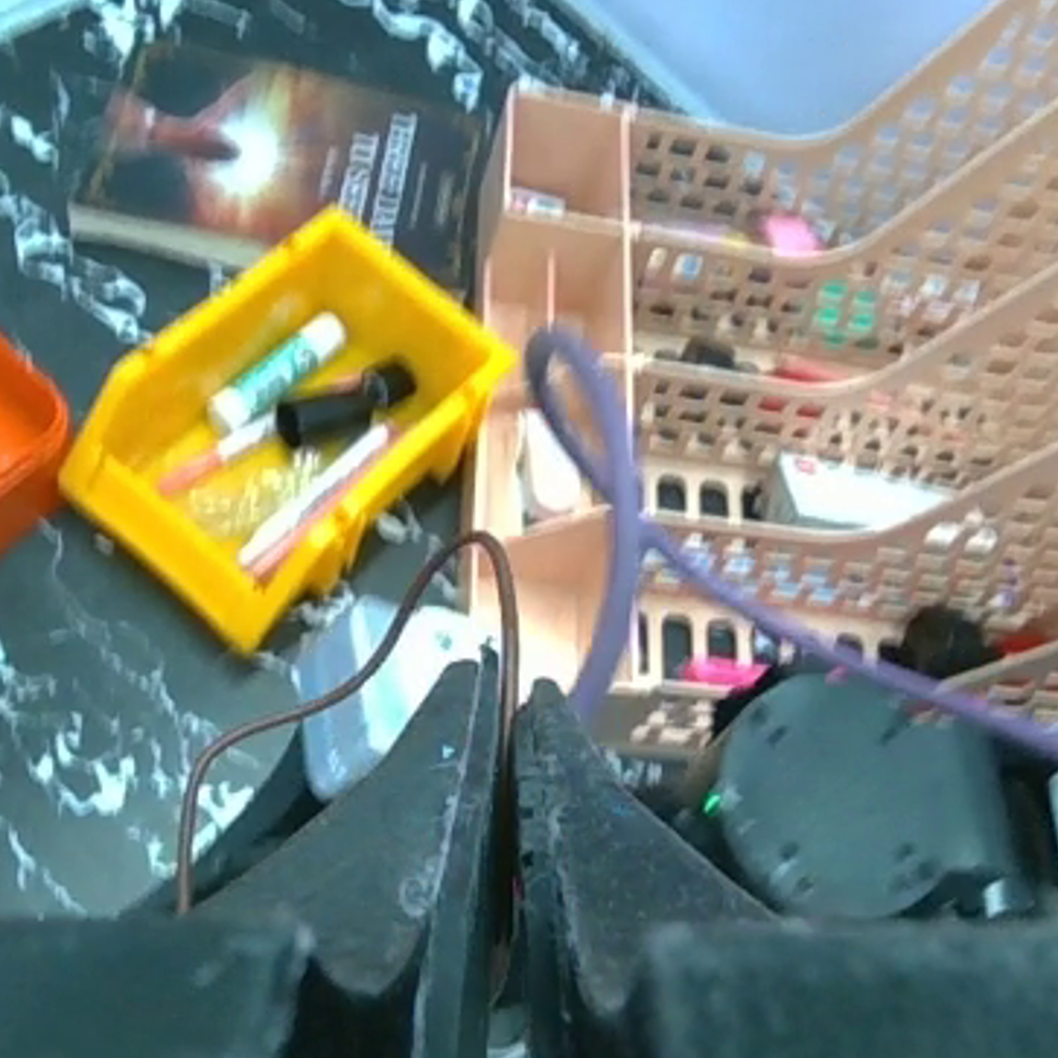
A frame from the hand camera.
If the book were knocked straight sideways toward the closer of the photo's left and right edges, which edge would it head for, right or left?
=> Left.
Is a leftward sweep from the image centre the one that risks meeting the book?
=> Yes.
